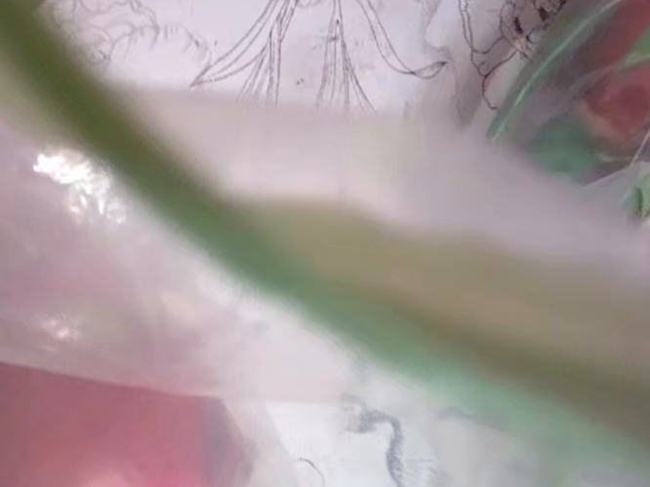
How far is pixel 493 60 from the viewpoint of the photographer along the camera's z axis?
0.384 m

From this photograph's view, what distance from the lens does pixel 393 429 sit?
0.338 meters

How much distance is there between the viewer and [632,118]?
13.70 inches

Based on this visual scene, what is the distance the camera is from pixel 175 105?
26.6 cm

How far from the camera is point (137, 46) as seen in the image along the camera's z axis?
0.255 metres

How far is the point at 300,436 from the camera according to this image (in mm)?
304

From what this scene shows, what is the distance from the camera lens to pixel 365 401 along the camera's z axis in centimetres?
32.8

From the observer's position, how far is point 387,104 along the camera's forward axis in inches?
13.36

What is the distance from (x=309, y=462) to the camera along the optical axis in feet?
1.008
